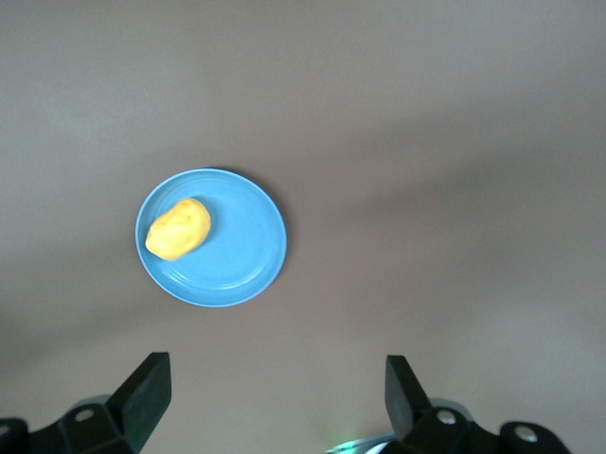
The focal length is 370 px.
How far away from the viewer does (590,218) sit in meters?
0.538

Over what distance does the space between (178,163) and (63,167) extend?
0.147 m

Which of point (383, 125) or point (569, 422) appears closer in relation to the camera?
point (383, 125)

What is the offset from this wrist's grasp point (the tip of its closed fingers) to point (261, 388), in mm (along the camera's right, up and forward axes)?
(-62, -206, 442)

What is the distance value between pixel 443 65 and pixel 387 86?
74mm

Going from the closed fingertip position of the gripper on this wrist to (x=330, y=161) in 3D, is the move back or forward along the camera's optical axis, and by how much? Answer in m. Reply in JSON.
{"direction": "forward", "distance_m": 0.325}

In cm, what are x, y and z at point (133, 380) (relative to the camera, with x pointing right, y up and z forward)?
(-5.9, -5.2, 12.5)

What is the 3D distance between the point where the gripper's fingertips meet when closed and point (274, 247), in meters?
0.353

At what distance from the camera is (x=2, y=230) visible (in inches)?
19.33

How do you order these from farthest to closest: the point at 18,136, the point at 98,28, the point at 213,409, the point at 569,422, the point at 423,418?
the point at 569,422, the point at 213,409, the point at 18,136, the point at 98,28, the point at 423,418

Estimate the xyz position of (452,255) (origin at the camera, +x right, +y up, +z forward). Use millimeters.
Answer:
(219, -41, 546)

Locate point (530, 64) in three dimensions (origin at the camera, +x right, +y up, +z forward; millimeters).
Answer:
(289, 210, 465)

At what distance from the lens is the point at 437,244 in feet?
1.767

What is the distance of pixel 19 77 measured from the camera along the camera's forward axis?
432mm

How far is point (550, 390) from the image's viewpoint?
0.649 m

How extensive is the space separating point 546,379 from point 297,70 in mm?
663

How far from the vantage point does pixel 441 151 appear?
19.46 inches

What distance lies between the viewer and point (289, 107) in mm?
463

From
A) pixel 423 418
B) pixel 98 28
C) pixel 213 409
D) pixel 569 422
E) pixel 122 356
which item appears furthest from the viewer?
pixel 569 422

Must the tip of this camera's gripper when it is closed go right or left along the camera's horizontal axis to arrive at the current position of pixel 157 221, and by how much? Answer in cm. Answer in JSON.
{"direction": "left", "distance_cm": 17.7}

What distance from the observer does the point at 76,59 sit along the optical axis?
1.411 ft

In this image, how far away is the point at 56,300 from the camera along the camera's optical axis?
0.530 metres

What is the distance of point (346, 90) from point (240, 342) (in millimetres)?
402

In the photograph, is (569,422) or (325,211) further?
(569,422)

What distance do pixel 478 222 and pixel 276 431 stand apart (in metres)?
0.488

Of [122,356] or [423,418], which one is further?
[122,356]

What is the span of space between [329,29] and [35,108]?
372 millimetres
